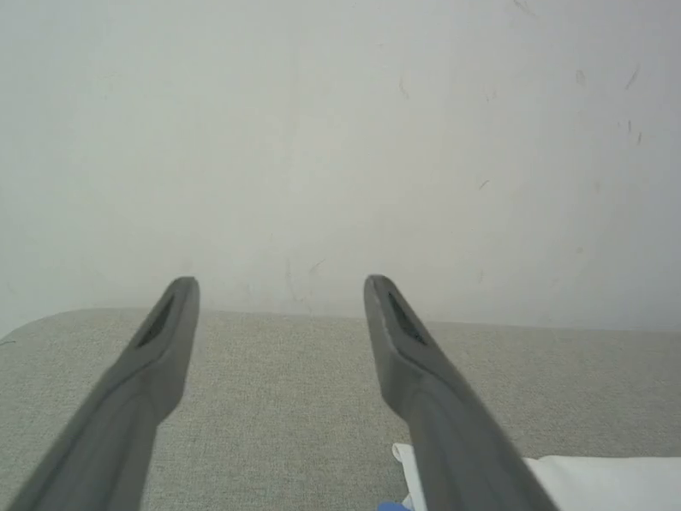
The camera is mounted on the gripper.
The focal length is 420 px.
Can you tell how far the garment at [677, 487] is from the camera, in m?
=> Estimated at 0.281 m.
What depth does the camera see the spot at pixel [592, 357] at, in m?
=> Approximately 0.416 m.
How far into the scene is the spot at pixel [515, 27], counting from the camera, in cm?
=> Its depth is about 45.0 cm.
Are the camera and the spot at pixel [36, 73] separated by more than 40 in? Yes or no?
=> No
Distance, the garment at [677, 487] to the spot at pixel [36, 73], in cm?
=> About 66.5 cm apart.
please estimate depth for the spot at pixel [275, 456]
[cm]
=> It's about 27.8 cm away.
